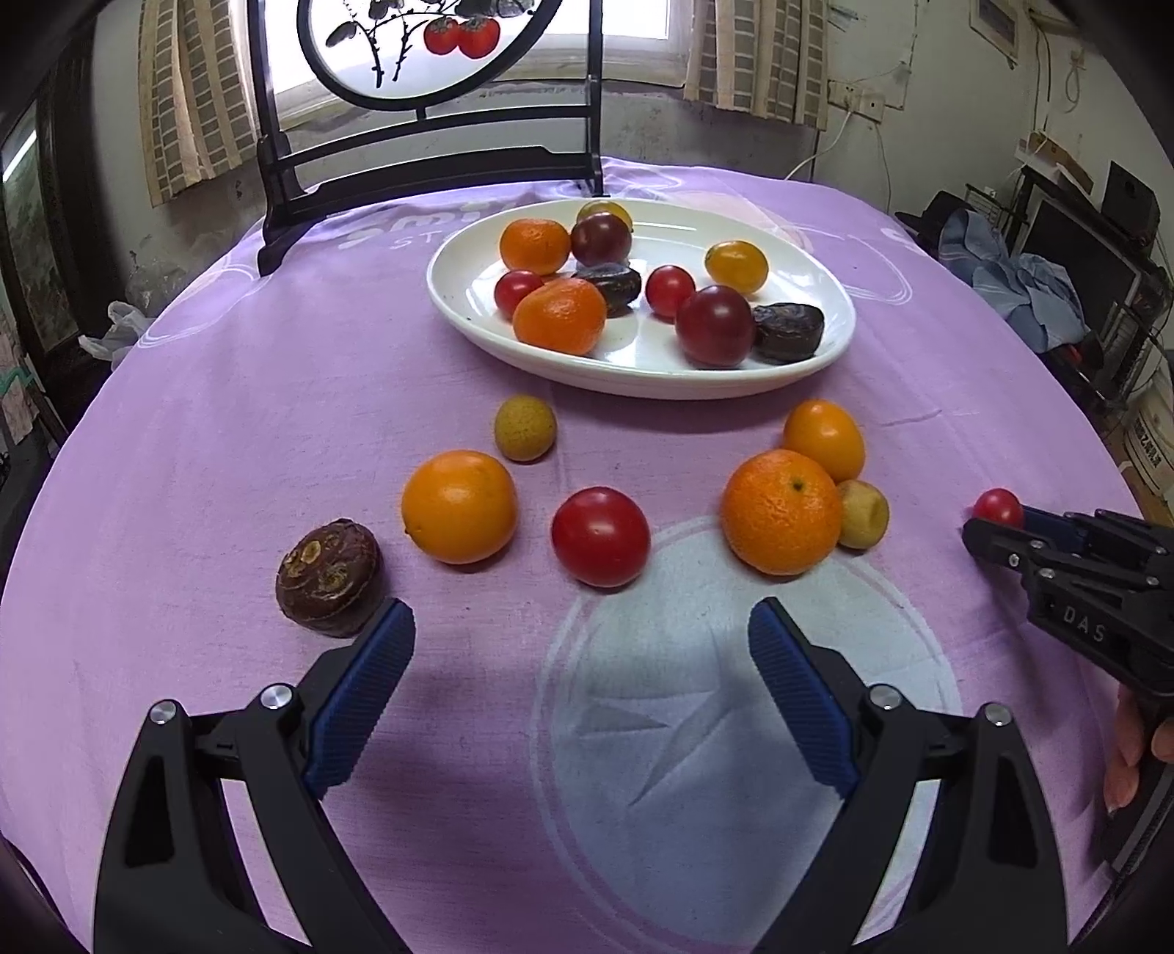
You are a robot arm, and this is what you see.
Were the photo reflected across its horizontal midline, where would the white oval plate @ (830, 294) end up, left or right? right
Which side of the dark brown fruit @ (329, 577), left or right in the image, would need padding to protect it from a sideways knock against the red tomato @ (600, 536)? right
